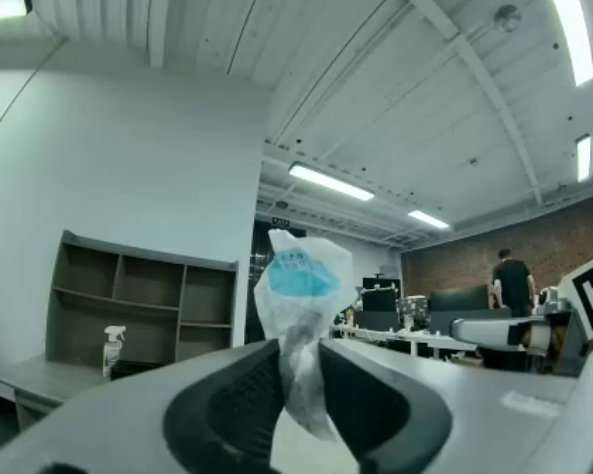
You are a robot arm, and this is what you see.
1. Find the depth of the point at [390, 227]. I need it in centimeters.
412.5 centimeters
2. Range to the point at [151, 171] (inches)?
39.2 inches
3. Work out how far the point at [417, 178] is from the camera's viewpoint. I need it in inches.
109.3 inches
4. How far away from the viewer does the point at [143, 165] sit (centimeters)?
97.7 centimeters
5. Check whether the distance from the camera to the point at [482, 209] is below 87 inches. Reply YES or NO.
NO
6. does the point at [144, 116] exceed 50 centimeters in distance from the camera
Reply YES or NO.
YES
